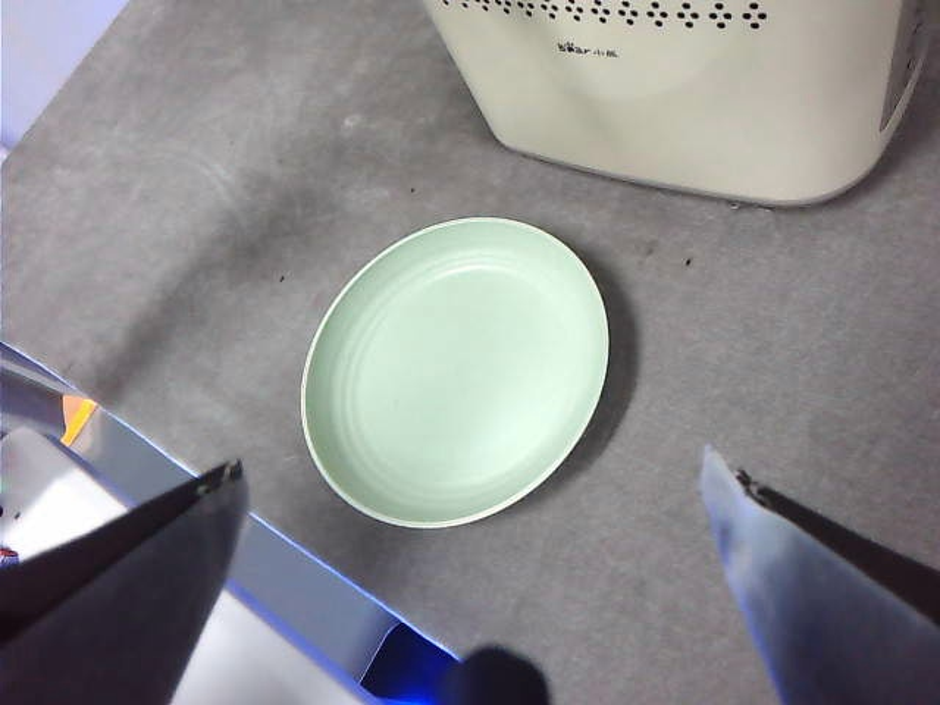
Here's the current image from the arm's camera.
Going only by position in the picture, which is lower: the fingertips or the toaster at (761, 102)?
the fingertips
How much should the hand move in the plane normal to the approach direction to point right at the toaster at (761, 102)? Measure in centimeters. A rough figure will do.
13 centimeters right, 7 centimeters up
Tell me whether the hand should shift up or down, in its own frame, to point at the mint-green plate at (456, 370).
down
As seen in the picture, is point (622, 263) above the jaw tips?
yes
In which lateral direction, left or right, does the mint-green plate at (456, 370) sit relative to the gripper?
left
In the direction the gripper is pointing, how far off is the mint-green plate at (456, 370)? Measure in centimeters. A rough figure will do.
approximately 26 centimeters
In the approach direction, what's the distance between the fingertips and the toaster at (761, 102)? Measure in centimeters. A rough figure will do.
approximately 21 centimeters
